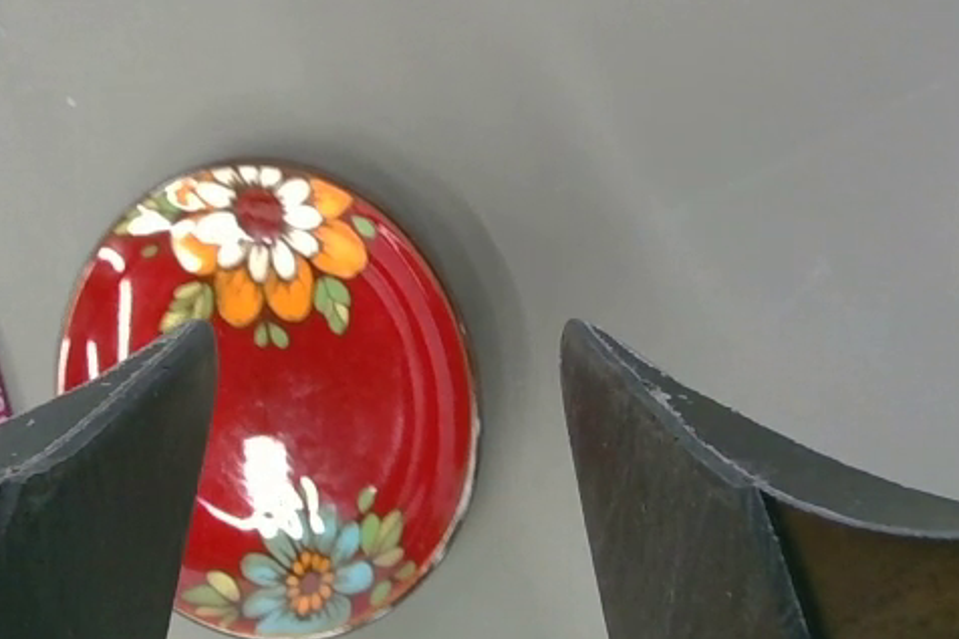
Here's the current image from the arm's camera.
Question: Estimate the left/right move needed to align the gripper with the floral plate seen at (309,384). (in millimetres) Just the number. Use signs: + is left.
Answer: 28

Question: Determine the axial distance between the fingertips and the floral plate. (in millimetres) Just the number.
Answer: 48

